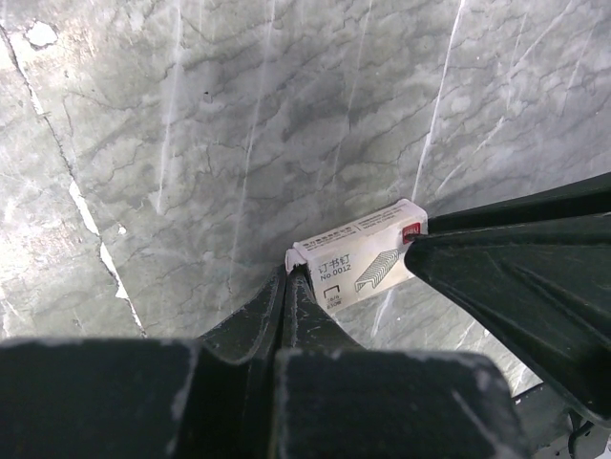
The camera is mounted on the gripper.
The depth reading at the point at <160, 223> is 13.3 cm.
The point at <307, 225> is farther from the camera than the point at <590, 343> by 4.1 cm.
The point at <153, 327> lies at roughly 14.6 cm from the camera.
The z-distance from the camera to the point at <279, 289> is 11.7 cm.
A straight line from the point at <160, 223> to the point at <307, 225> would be 5.7 cm long.
